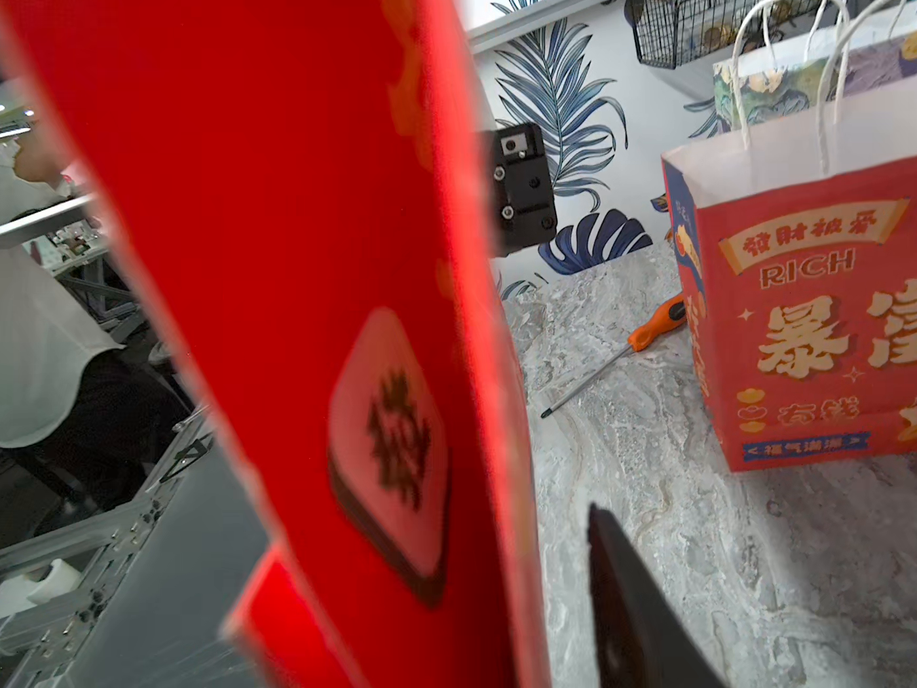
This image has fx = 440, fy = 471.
In the approach direction, what's the distance between the fingertips and the bag seen at (x=875, y=238)? Use cm. No need to be exact. Answer: 21 cm
